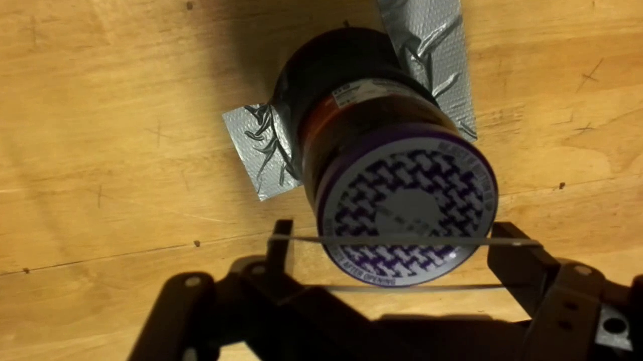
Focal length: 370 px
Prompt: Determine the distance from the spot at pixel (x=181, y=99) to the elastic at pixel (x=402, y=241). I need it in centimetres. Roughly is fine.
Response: ~18cm

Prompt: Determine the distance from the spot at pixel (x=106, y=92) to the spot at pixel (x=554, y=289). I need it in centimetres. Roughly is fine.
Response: ~26cm

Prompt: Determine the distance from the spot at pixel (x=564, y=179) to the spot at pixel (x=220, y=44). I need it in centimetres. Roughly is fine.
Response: ~27cm

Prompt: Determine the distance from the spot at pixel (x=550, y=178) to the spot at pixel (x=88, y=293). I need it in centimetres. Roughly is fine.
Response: ~39cm

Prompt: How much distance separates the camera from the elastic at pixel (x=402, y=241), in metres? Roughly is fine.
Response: Maybe 0.13m.

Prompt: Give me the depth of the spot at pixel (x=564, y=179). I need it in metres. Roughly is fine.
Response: It's roughly 0.29m from the lens.

